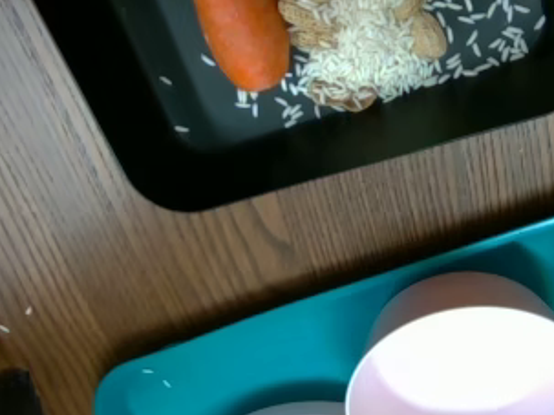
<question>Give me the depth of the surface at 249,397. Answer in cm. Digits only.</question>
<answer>34.9</answer>
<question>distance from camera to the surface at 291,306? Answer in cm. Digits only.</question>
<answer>30.3</answer>
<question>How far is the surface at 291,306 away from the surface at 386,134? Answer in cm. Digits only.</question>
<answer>10.8</answer>
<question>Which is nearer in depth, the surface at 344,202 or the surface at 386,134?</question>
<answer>surface at 386,134</answer>
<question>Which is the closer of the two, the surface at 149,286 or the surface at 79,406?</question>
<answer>surface at 149,286</answer>
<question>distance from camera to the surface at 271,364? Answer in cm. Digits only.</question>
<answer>33.5</answer>
